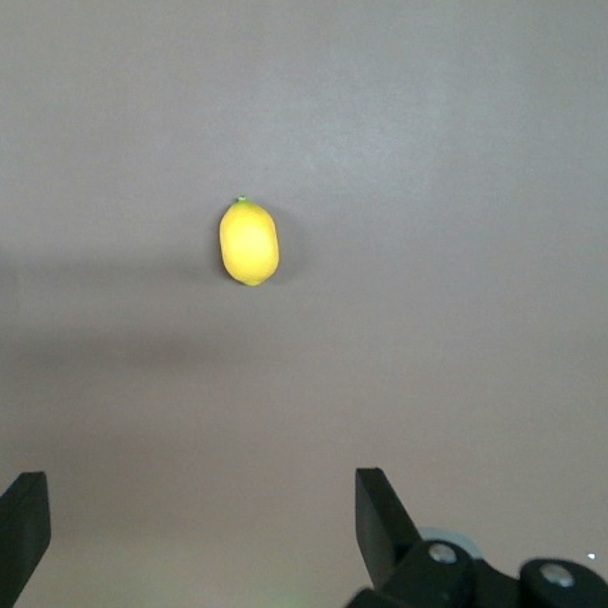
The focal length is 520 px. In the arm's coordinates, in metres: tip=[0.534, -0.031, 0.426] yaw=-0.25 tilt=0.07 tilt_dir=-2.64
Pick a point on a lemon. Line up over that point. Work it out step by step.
Lemon: pixel (248, 229)
Spot straight below the gripper: (242, 283)
Gap right in the picture: about 0.007 m
Gap up in the picture: about 0.057 m
Picture right, in the arm's axes = (cos(yaw), sin(yaw)) = (cos(-0.25), sin(-0.25)) = (0.969, -0.247)
Picture up, in the arm's axes = (-sin(yaw), cos(yaw)) = (0.247, 0.969)
Move = gap right * picture right + gap up * picture up = 0.007 * (0.969, -0.247) + 0.057 * (0.247, 0.969) = (0.021, 0.054) m
Target = tip + move = (0.534, -0.031) + (0.021, 0.054) = (0.555, 0.023) m
Length of the move = sqrt(0.021^2 + 0.054^2) = 0.058 m
Lined up before moving (within 0.02 m)? 0.058 >= 0.02, so no
